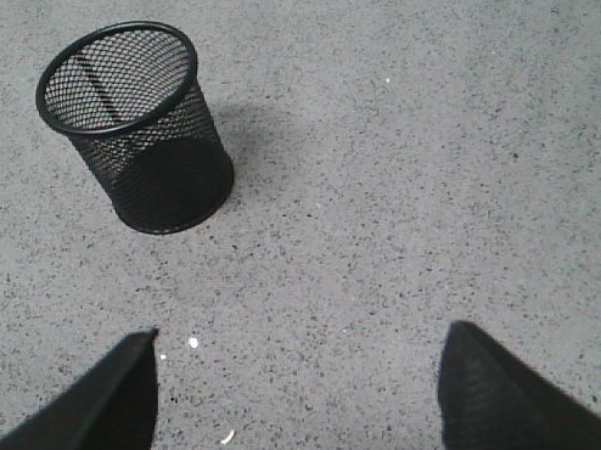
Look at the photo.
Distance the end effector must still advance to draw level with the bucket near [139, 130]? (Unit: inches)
Looks like 7.9 in.

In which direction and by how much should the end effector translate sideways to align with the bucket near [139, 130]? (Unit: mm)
Should be 80 mm to the left.

